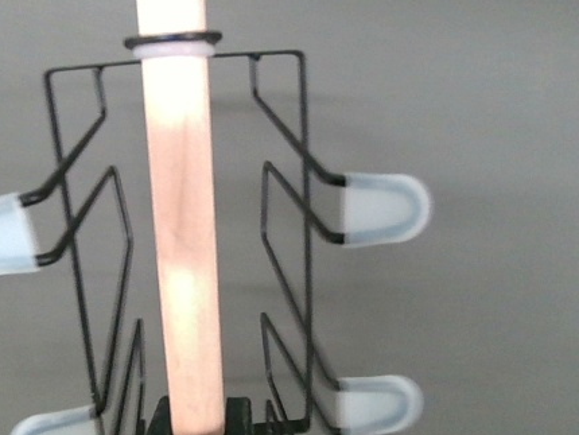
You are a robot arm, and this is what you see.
How far into the scene is the spot at (x=136, y=423), counting from the camera? Answer in a sentence.
The range from the camera to the spot at (x=136, y=423) is 439 mm.
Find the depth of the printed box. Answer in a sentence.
No printed box in view, so I can't say.
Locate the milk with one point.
I don't see the milk anywhere in the frame.
Give a pixel on a light wooden rod handle, and its distance along the optical axis in millimeters.
(x=182, y=194), 107 mm
